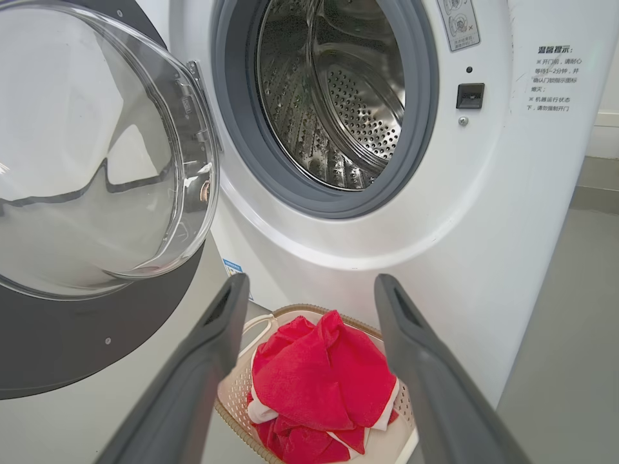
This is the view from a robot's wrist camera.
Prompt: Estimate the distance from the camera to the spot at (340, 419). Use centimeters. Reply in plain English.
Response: It's roughly 44.2 cm from the lens.

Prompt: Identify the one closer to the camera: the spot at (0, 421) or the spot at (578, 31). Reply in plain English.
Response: Going with the spot at (578, 31).

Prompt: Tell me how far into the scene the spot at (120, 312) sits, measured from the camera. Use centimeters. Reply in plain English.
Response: Depth: 37.7 cm.

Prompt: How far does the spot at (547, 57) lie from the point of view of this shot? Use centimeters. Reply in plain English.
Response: 25.7 cm from the camera.

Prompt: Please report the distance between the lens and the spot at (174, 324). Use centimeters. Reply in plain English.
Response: The depth is 82.5 cm.

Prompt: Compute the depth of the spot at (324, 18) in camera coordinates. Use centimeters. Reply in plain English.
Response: I'd say 76.1 cm.

